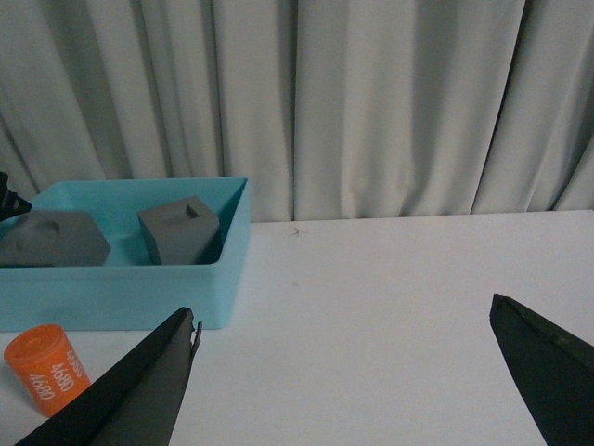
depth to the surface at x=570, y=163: 619 millimeters
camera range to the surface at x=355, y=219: 661 millimeters
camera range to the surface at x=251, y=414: 353 millimeters
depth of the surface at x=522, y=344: 88 millimeters
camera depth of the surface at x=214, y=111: 538 millimeters
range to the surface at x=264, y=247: 593 millimeters
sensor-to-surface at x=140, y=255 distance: 580 millimeters
